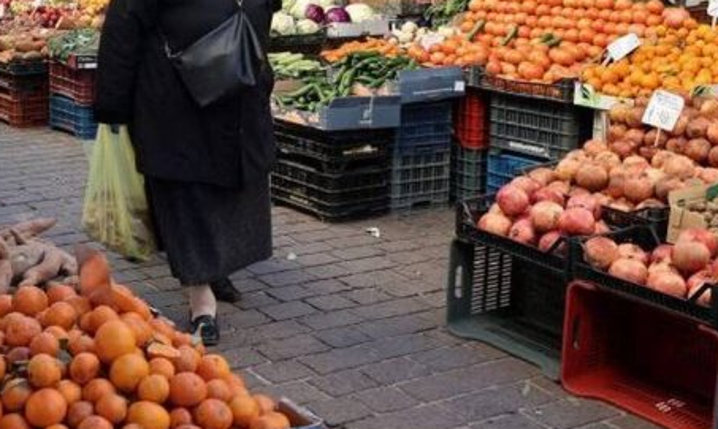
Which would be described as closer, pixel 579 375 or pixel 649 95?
pixel 579 375

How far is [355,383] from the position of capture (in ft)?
15.7

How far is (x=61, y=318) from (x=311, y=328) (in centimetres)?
244

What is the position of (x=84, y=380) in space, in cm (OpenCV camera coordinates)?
(-64, 39, 280)

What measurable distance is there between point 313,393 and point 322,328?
752mm

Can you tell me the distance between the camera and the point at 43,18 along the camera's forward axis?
11.7 m

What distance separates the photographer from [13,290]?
11.7 ft

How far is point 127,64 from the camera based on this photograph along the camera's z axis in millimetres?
4829

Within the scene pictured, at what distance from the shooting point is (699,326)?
4.29 metres

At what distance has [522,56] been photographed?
7.33 metres

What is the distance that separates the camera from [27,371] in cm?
280

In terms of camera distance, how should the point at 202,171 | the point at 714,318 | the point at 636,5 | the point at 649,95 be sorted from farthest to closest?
the point at 636,5 → the point at 649,95 → the point at 202,171 → the point at 714,318

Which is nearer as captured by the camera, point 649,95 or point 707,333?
point 707,333

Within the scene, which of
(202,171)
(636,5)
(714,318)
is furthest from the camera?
(636,5)

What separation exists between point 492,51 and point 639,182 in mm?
2591

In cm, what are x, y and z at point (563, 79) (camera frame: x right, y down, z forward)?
(115, -76, 683)

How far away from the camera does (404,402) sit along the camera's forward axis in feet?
15.1

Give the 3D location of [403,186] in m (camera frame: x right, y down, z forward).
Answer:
(0.27, -0.18, 7.41)

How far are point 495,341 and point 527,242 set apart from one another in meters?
0.48

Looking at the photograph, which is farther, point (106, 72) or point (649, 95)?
point (649, 95)

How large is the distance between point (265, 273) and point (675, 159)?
215 centimetres

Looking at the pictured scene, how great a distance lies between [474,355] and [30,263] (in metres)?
2.11

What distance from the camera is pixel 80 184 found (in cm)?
837
